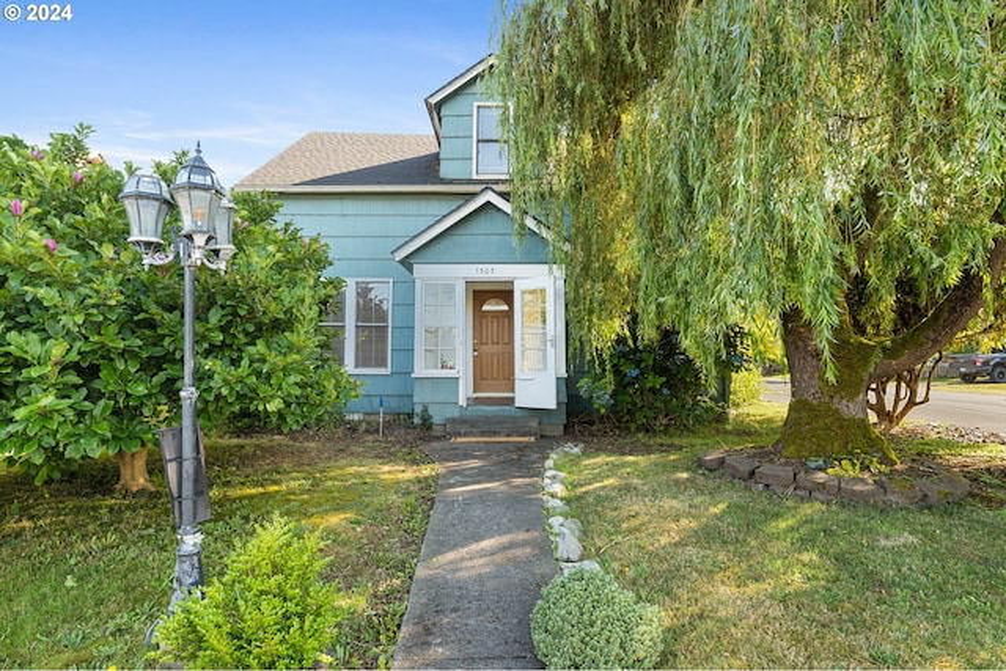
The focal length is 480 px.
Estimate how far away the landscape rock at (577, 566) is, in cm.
330.7
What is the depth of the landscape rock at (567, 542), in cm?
352.3
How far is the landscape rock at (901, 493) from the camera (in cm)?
451.6
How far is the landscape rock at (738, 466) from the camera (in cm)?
532.8
